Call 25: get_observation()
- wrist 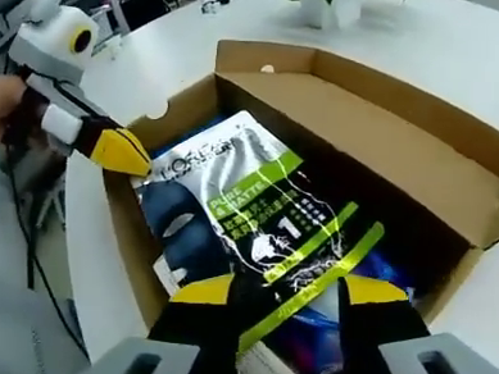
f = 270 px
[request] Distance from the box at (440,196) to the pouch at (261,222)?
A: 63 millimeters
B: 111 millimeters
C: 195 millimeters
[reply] B
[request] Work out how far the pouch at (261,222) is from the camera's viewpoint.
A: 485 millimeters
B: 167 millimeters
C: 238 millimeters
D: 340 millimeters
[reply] B
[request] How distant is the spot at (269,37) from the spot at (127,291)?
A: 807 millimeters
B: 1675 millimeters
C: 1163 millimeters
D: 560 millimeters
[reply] D
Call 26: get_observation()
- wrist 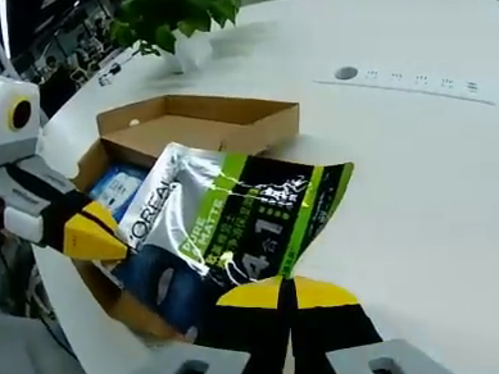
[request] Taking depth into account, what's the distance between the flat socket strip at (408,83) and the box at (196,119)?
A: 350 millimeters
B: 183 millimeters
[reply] A
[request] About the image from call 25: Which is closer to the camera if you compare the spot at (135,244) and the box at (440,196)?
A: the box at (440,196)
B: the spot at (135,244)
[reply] A
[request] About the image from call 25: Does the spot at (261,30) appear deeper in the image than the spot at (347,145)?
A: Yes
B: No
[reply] A
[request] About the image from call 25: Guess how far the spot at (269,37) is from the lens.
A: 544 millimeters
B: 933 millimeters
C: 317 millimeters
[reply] A
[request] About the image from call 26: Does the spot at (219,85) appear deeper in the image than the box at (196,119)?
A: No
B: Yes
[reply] B
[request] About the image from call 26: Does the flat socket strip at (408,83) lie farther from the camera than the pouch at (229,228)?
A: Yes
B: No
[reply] A
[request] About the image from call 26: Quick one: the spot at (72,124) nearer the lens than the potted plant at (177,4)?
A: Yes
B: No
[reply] B
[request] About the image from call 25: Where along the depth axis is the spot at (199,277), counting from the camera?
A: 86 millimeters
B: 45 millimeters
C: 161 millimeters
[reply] C
